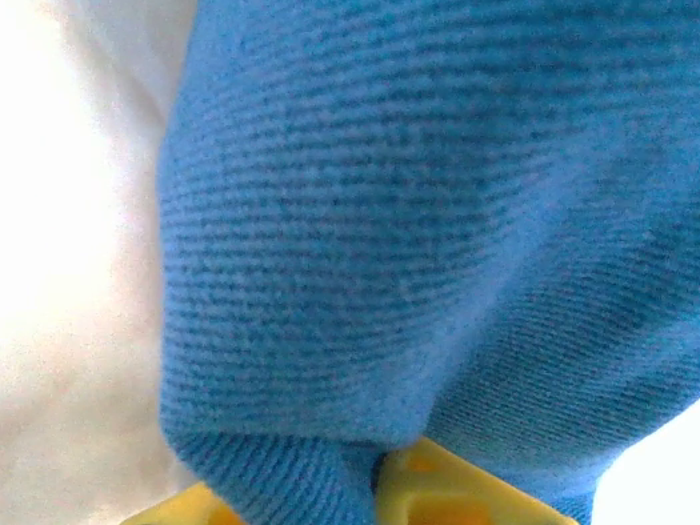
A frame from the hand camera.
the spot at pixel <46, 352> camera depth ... 0.083m
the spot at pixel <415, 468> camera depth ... 0.078m
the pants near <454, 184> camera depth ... 0.053m
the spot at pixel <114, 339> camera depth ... 0.089m
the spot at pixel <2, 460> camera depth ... 0.082m
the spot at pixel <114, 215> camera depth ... 0.085m
